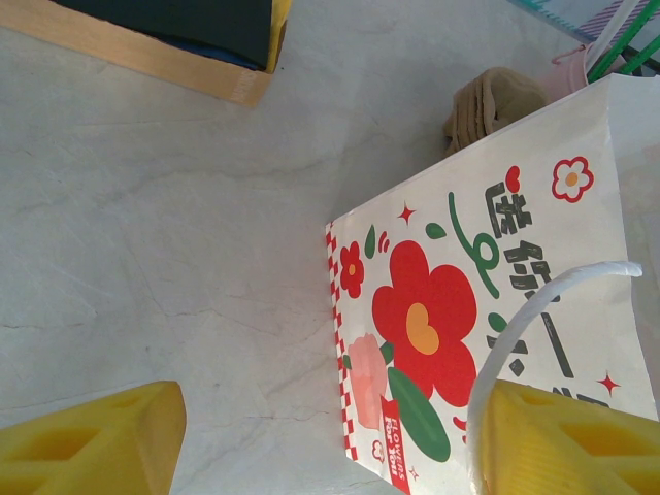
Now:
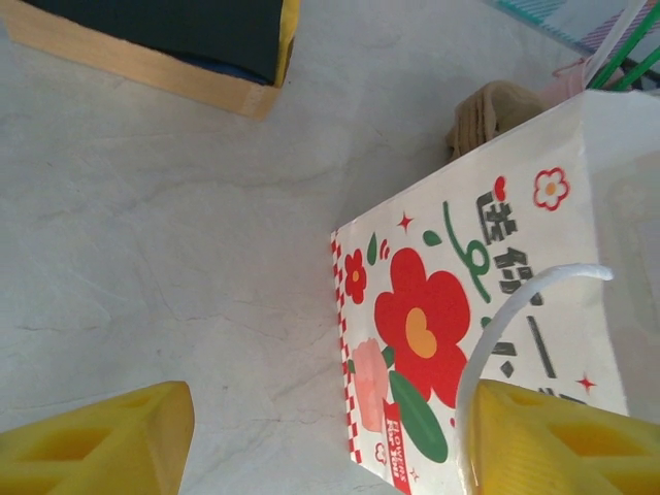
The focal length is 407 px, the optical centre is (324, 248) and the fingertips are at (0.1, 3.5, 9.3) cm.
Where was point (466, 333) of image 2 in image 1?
[472, 329]
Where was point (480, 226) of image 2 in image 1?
[489, 218]
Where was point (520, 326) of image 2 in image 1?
[532, 323]
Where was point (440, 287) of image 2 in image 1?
[444, 281]
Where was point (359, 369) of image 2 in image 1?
[355, 365]
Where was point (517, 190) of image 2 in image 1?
[532, 180]
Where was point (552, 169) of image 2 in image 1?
[573, 158]
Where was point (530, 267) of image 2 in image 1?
[546, 262]
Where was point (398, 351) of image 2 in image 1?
[397, 347]
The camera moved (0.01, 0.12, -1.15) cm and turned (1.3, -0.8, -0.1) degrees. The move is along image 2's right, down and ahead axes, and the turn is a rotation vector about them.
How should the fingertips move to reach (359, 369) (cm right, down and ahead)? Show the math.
In image 1: (355, 365)
Lens distortion: small
With the camera's turn undone = (355, 365) rotated by (-1.3, 0.8, 0.1) degrees = (361, 375)
Shift in y = 375 - 369 = 6 px, too small to triangulate
Depth ≈ 34.2 cm
Right of the camera = (x - centre x) * depth / focal length = (359 - 324) * 34.2 / 407 = 2.9 cm
Down from the camera = (y - centre y) * depth / focal length = (369 - 248) * 34.2 / 407 = 10.2 cm
From the fingertips = (right, down, depth) - fingertips = (2.9, 10.2, 34.2) - (0.1, 3.5, 9.3) = (2.8, 6.7, 24.9) cm
Is that point where the fingertips would close? no
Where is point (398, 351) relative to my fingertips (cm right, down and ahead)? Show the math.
In image 1: (397, 347)
Lens distortion: small
With the camera's turn undone = (397, 347) rotated by (-1.3, 0.8, 0.1) degrees = (403, 357)
Shift in y = 357 - 351 = 6 px, too small to triangulate
Depth ≈ 28.9 cm
Right of the camera = (x - centre x) * depth / focal length = (398 - 324) * 28.9 / 407 = 5.3 cm
Down from the camera = (y - centre y) * depth / focal length = (351 - 248) * 28.9 / 407 = 7.3 cm
From the fingertips = (right, down, depth) - fingertips = (5.3, 7.3, 28.9) - (0.1, 3.5, 9.3) = (5.2, 3.8, 19.6) cm
Is that point where the fingertips would close? no
